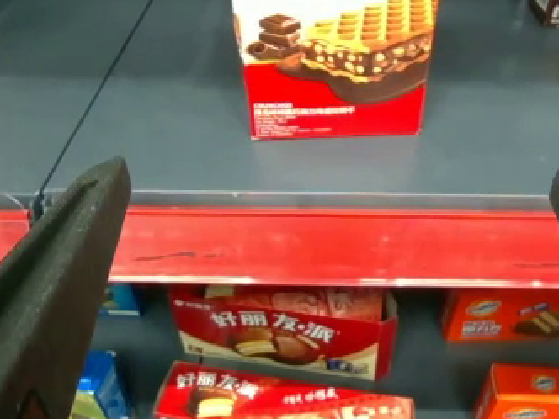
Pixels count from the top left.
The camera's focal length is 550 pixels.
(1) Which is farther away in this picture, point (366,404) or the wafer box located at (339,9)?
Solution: Point (366,404)
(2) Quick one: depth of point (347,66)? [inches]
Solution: 12 in
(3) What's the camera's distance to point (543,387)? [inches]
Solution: 21 in
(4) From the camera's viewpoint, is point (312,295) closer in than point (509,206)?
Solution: No
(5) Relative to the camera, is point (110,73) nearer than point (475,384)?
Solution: Yes
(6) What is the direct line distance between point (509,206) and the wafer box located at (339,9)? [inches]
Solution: 5 in
